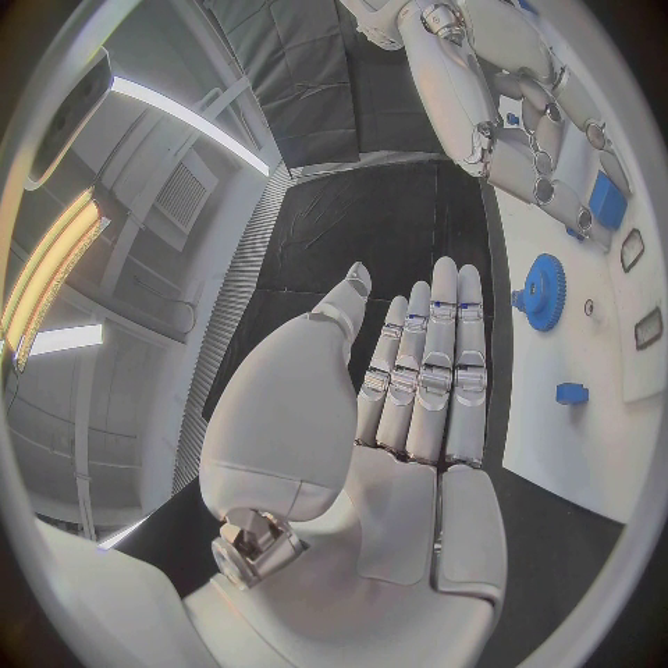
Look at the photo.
Which of the point at 251,297 and the black table seen at 348,230 is the camera farther from? Answer: the point at 251,297
How far apart, point to point, are the black table seen at 348,230 and the point at 478,201? Answer in cm. Answer: 68.3 centimeters
In this picture, how far from the camera is the point at 478,201? Answer in cm. Answer: 66.3 centimeters
Camera-to-point at 375,194 range? Answer in cm. Answer: 97.3 centimeters
the depth at the point at 382,262? Answer in cm. Answer: 83.9 centimeters
